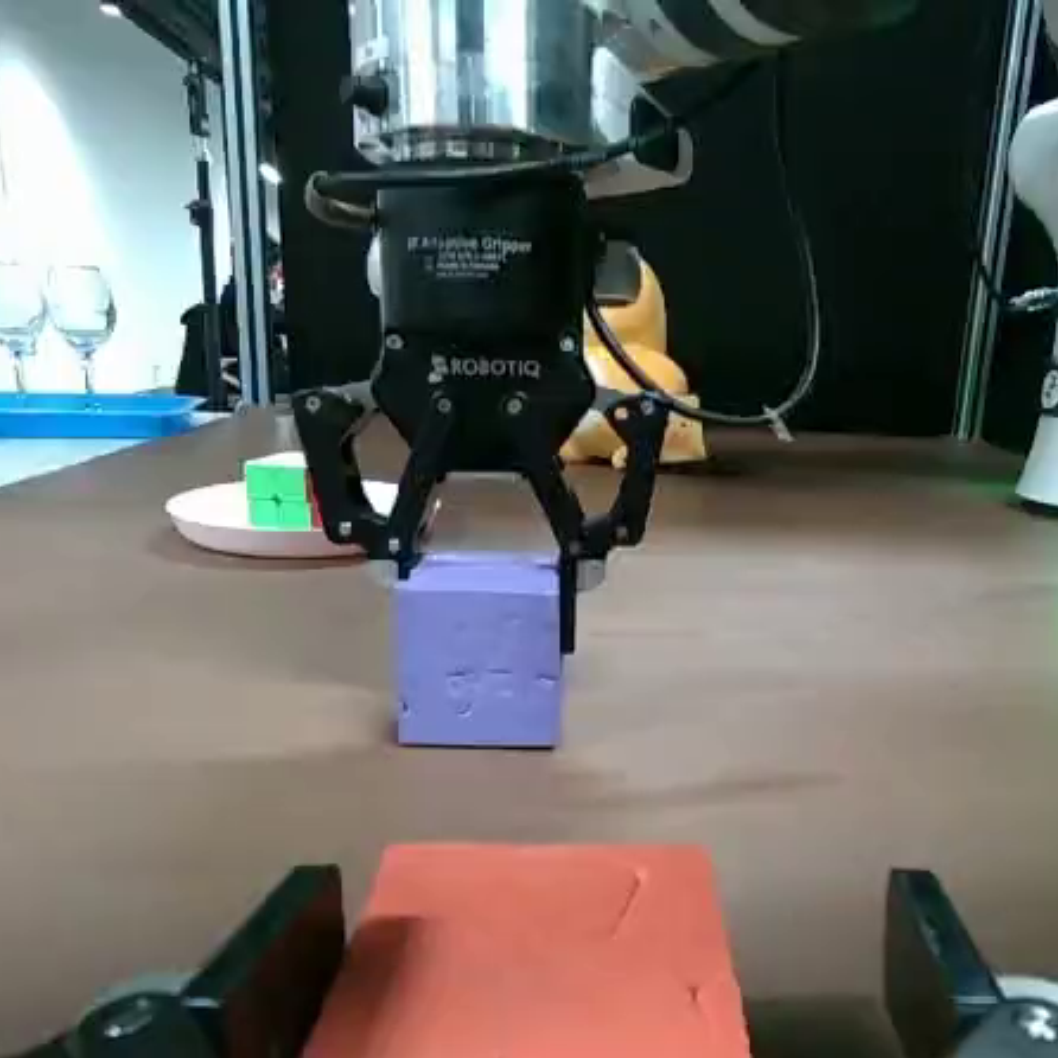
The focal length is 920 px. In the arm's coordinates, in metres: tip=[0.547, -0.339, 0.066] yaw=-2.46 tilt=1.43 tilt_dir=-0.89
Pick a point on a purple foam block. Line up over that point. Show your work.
Purple foam block: at (477, 653)
Going straight down, the gripper lands at: (618, 920)
Offset right in the picture ≈ -0.064 m
Offset up in the picture ≈ 0.177 m
Picture right, in the arm's axes = (cos(yaw), sin(yaw)) = (cos(-2.46), sin(-2.46)) = (-0.777, -0.630)
Picture up, in the arm's axes = (-sin(yaw), cos(yaw)) = (0.630, -0.777)
Move = offset right × picture right + offset up × picture up = -0.064 × (-0.777, -0.630) + 0.177 × (0.630, -0.777) = (0.161, -0.097) m
Goal = tip + move = (0.547, -0.339) + (0.161, -0.097) = (0.708, -0.436) m
Length of the move = √(0.161² + (-0.097)²) = 0.188 m
Lined up before moving (within 0.02 m)? 0.188 ≥ 0.02, so no
